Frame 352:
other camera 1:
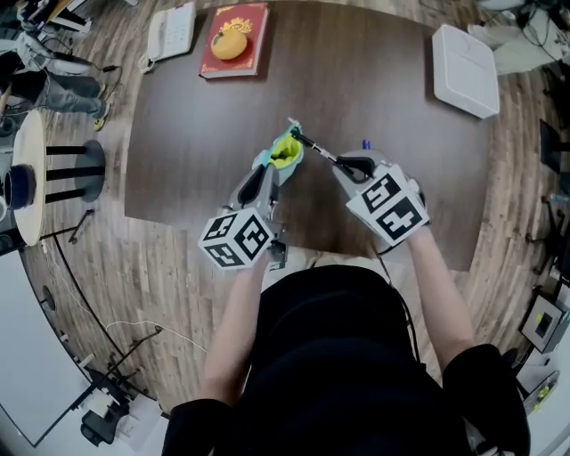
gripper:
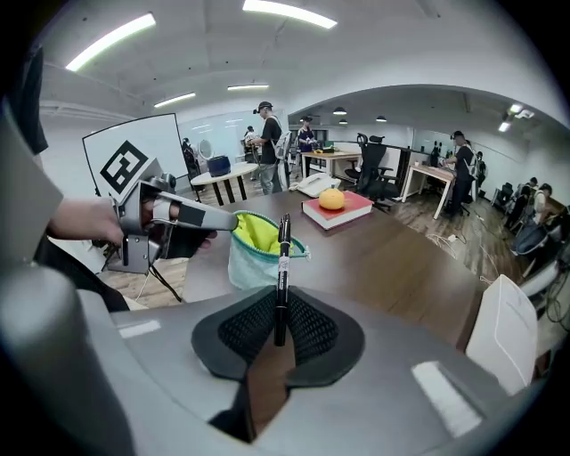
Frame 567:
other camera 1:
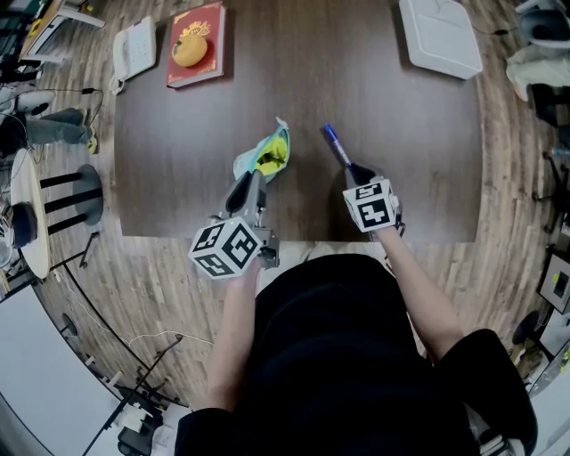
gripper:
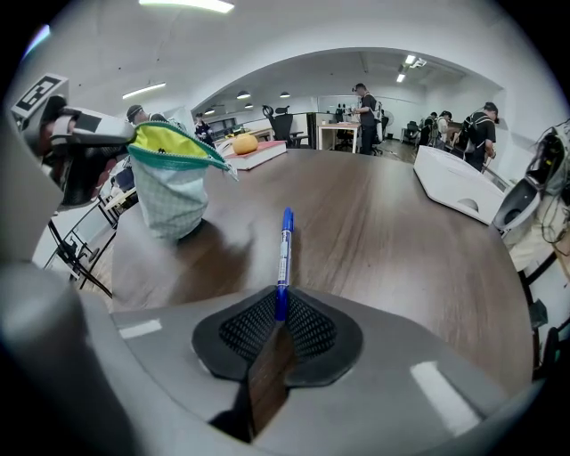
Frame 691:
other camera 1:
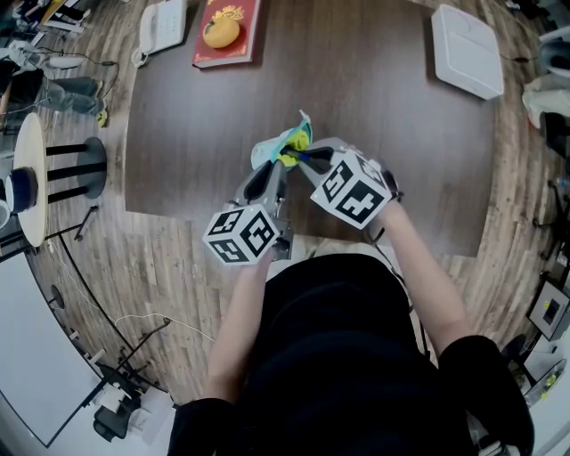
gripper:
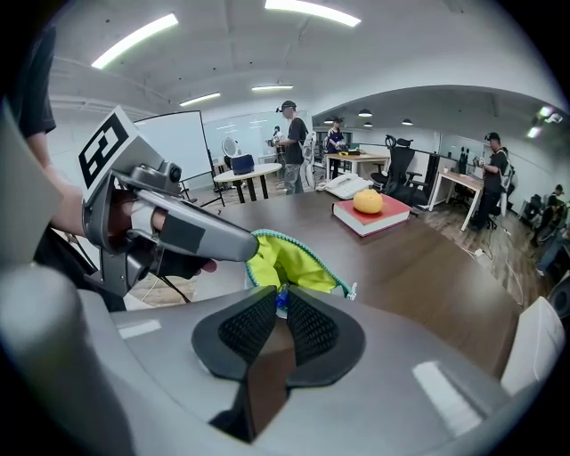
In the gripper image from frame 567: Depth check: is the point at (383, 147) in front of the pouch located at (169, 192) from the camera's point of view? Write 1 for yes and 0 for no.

0

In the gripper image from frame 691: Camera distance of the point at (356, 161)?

Approximately 2.064 m.

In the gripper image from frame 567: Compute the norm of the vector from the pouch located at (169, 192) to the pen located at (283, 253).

Straight line: 0.166 m.

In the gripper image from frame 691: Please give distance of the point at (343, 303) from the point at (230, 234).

Around 0.093 m.

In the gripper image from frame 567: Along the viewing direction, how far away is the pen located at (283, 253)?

That's 0.128 m.

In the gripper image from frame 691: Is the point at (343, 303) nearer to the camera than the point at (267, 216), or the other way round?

The point at (343, 303) is the nearer one.

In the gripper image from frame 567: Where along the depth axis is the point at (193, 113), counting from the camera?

Looks like 3.544 m.

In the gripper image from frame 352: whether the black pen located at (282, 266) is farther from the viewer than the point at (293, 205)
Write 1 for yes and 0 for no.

0

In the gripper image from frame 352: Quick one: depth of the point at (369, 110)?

That's 3.547 m.

